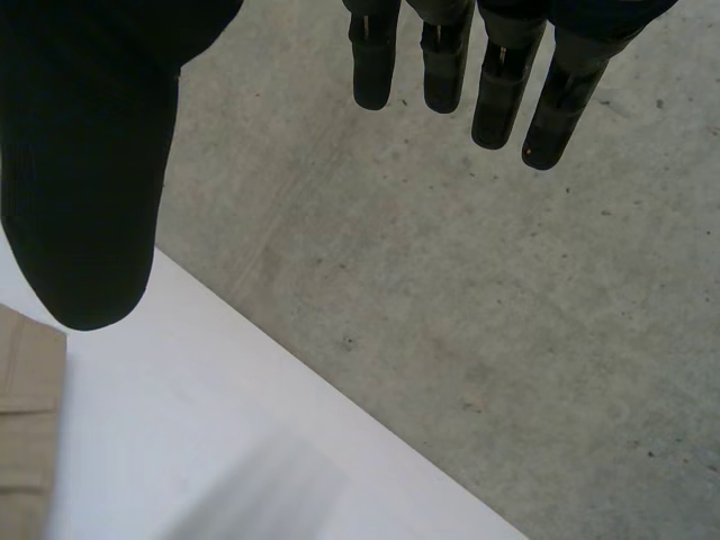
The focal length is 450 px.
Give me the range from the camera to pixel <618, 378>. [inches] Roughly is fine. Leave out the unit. 24
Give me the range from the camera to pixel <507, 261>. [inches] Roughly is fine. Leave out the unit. 25
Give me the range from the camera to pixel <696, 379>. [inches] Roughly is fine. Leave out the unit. 23
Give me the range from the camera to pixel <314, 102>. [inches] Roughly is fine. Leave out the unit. 27
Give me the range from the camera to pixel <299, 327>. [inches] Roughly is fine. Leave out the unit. 29
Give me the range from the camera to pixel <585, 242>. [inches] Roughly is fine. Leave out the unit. 24
